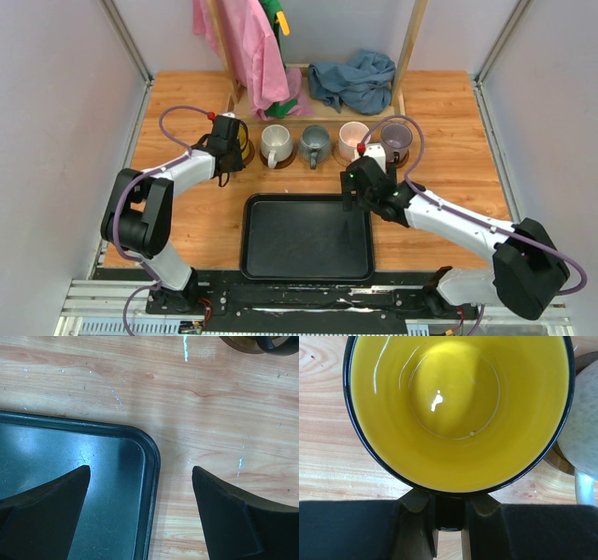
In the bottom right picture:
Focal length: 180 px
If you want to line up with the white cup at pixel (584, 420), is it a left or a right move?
Right
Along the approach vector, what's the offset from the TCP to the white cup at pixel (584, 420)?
0.5 cm
